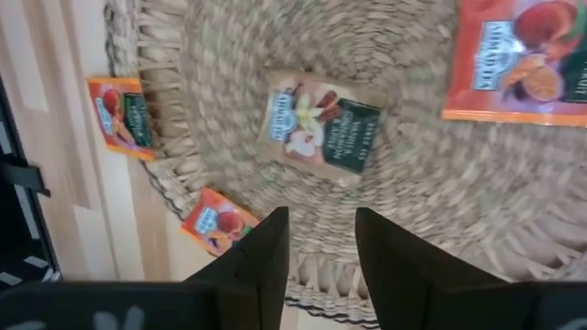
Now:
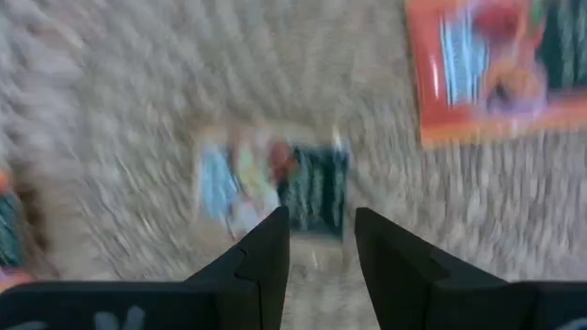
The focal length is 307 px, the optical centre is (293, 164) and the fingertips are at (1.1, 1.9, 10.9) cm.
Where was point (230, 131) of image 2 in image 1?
[295, 77]
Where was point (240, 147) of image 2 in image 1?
[301, 90]
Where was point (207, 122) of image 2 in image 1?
[279, 68]
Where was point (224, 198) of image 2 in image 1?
[284, 126]
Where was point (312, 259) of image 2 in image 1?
[339, 180]
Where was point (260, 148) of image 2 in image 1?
[315, 94]
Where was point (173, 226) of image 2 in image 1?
[246, 137]
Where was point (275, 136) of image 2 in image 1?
[328, 88]
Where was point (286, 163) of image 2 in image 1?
[333, 109]
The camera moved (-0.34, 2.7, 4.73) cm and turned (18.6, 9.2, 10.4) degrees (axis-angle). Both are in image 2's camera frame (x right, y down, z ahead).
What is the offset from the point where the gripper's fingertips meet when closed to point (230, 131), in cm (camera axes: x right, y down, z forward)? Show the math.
In image 1: (295, 77)
Lens distortion: small
Without the rotation = (295, 77) rotated by (-18.6, -9.2, -10.4) degrees = (239, 184)
Parallax in y = 184 - 131 = 53 px
Pixels from centre = 184 - 164 = 20 px
Depth = (focal length · move down - pixels from centre · move ahead) / parallax = (307 · 2.7 - 20 · 4.73) / 53 = (828.9 - 94.6) / 53 = 734.3 / 53 = 13.9 cm
Right of the camera = (x - centre x) · depth / focal length = (230 - 293) · 13.9 / 307 = -2.9 cm
Down from the camera = (y - centre y) · depth / focal length = (131 - 164) · 13.9 / 307 = -1.5 cm
From the fingertips = (right, down, depth) - fingertips = (-2.9, -1.5, 13.9) - (1.1, 1.9, 10.9) = (-4.0, -3.4, 3.0) cm
Would closing now pinch that exact spot? no
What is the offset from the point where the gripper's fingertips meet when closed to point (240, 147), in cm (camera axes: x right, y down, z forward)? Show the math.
In image 1: (301, 90)
Lens distortion: small
Without the rotation = (301, 90) rotated by (-18.6, -9.2, -10.4) degrees = (247, 195)
Parallax in y = 195 - 147 = 48 px
Pixels from centre = 195 - 164 = 31 px
Depth = (focal length · move down - pixels from centre · move ahead) / parallax = (307 · 2.7 - 31 · 4.73) / 48 = (828.9 - 146.63) / 48 = 682.27 / 48 = 14.2 cm
Right of the camera = (x - centre x) · depth / focal length = (240 - 293) · 14.2 / 307 = -2.5 cm
Down from the camera = (y - centre y) · depth / focal length = (147 - 164) · 14.2 / 307 = -0.8 cm
From the fingertips = (right, down, depth) - fingertips = (-2.5, -0.8, 14.2) - (1.1, 1.9, 10.9) = (-3.6, -2.7, 3.3) cm
Would closing now pinch that exact spot? no
